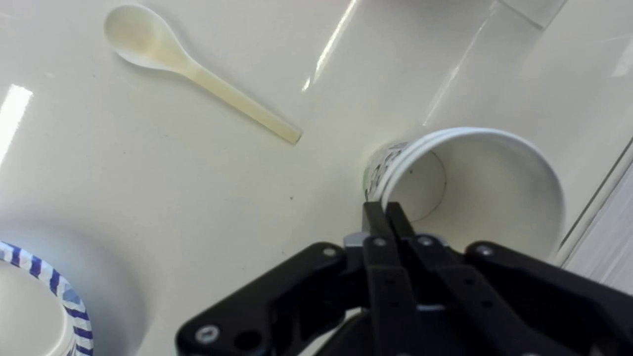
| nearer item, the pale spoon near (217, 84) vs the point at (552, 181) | The point at (552, 181). |
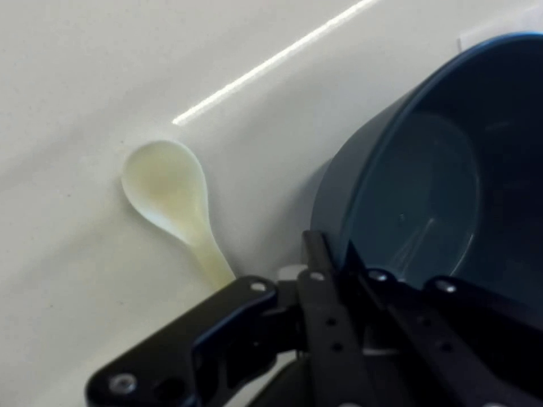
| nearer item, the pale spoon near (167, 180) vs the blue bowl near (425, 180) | The pale spoon. |
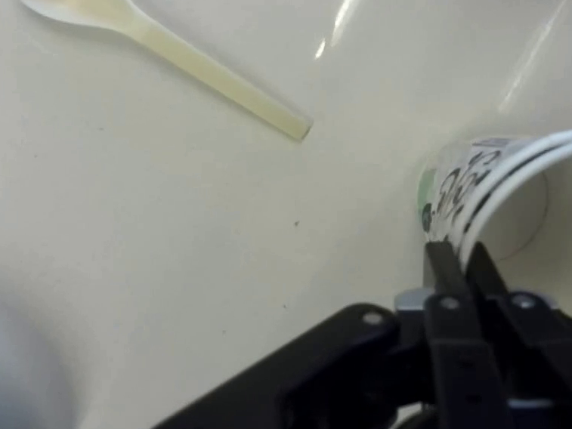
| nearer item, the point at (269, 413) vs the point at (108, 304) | The point at (269, 413). |
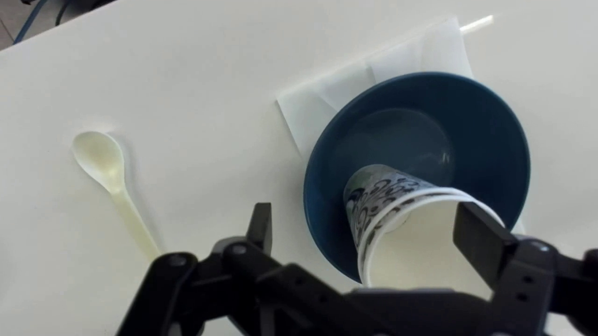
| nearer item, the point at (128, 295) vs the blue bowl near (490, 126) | The blue bowl near (490, 126). |
